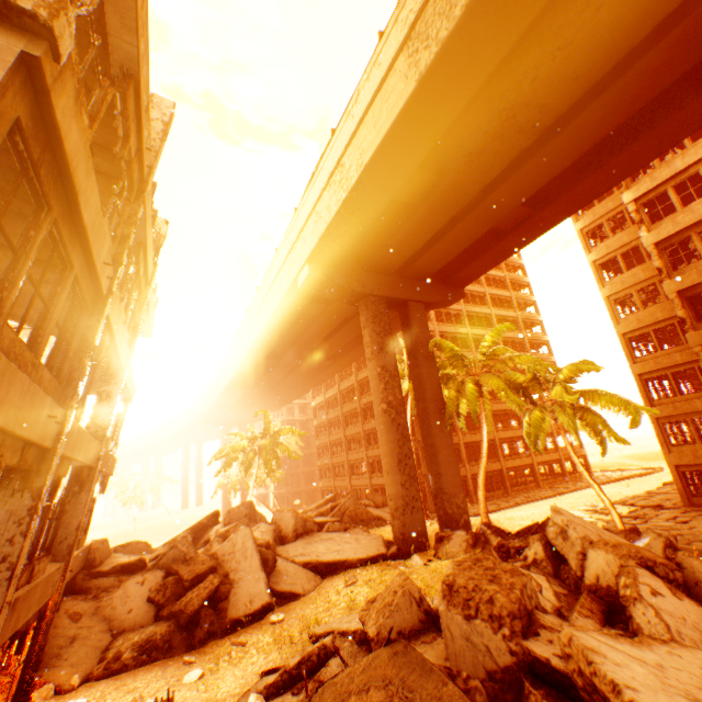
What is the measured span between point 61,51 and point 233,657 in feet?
40.6

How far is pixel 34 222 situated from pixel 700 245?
2597 centimetres

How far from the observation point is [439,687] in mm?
3111

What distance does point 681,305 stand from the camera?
18.4m

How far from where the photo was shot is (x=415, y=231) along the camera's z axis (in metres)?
17.7

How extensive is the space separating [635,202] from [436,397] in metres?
16.3

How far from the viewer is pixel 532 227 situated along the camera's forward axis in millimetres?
18656

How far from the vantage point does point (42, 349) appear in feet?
16.6

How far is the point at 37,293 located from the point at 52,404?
1.87 metres

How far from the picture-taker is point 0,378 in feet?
12.5

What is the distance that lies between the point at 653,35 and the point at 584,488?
34522mm

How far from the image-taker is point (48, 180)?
4152 millimetres

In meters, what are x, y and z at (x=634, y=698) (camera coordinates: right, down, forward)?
(2.30, 2.82, 2.85)

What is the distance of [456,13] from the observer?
9305mm

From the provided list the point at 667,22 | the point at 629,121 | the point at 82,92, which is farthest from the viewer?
the point at 629,121

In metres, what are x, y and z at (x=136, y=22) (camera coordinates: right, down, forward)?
(-3.39, -5.20, 5.55)

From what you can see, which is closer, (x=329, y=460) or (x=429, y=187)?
(x=429, y=187)

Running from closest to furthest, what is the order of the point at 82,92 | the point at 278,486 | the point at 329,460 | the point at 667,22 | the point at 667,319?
the point at 82,92 → the point at 667,22 → the point at 667,319 → the point at 329,460 → the point at 278,486

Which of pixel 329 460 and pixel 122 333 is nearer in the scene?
pixel 122 333

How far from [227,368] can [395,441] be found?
26.3 metres

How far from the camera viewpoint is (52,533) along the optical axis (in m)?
8.02

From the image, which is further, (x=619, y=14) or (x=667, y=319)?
(x=667, y=319)

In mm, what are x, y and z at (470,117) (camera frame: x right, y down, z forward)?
(4514, -8840, 13312)
